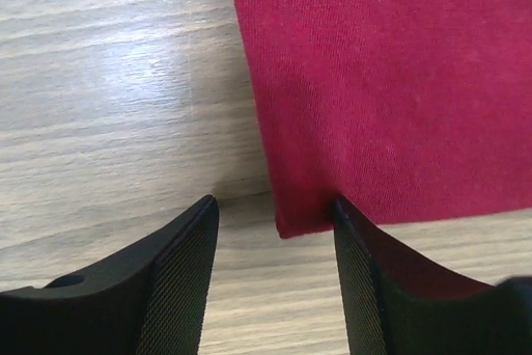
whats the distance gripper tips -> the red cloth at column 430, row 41 Around 0.077 metres
